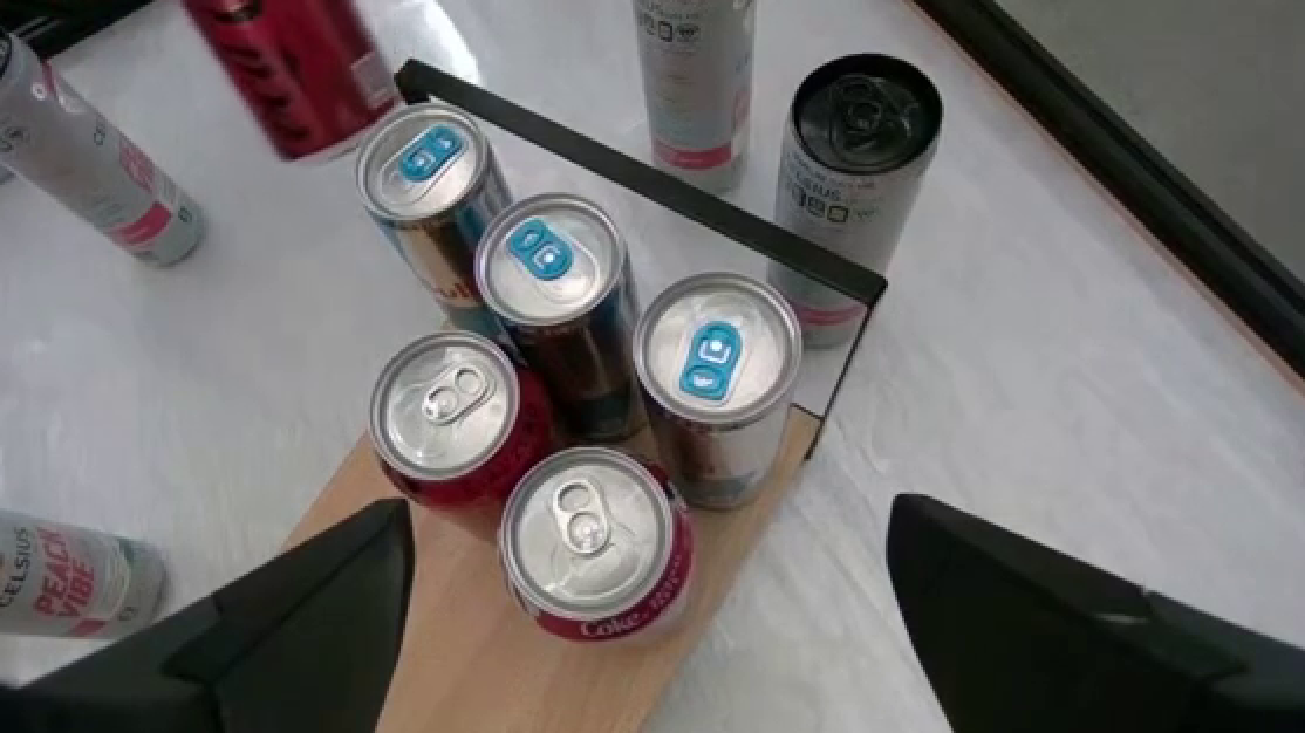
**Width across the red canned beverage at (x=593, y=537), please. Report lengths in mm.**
60 millimeters.

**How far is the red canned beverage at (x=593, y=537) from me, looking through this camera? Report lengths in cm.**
23.7 centimeters.

